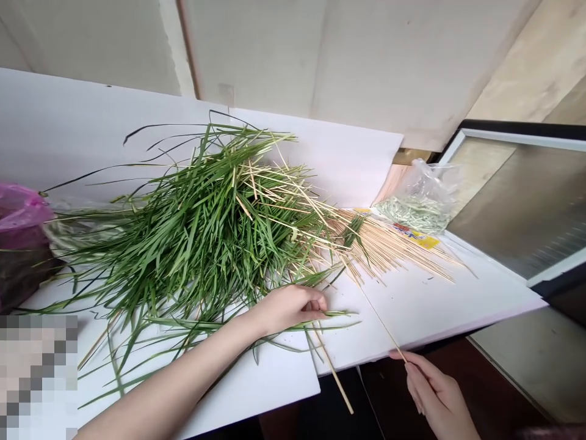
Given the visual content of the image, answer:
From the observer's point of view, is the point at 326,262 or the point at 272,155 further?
the point at 272,155

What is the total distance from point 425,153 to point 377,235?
1.805 ft

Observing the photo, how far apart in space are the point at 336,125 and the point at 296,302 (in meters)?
0.606

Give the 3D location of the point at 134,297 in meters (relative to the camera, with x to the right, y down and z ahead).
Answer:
(-0.255, 0.170, 0.353)

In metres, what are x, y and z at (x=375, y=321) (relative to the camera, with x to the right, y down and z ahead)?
(0.148, 0.241, 0.324)

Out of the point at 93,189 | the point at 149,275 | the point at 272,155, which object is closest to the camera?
the point at 149,275

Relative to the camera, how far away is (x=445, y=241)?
1.933 feet

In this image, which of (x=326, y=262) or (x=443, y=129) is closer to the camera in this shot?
(x=326, y=262)

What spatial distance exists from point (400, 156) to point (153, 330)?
35.27 inches

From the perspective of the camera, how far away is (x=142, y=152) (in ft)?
1.606

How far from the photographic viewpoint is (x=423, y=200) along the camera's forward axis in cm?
59.7

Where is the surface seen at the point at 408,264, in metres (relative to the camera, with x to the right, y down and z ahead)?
(0.302, 0.156, 0.469)

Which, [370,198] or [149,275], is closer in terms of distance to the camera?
[149,275]

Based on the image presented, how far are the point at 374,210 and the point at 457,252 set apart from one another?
348mm

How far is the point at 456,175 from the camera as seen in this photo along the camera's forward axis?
1.900 feet

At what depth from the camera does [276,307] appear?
0.270 m

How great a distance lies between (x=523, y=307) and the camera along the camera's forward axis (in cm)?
36.5

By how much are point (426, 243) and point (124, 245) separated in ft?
2.492

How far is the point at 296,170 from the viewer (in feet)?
1.642

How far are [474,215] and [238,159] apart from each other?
82.1 cm

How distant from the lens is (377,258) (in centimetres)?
48.3

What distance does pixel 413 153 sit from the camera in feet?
2.555

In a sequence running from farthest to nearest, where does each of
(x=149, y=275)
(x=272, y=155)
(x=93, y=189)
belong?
(x=93, y=189) > (x=272, y=155) > (x=149, y=275)
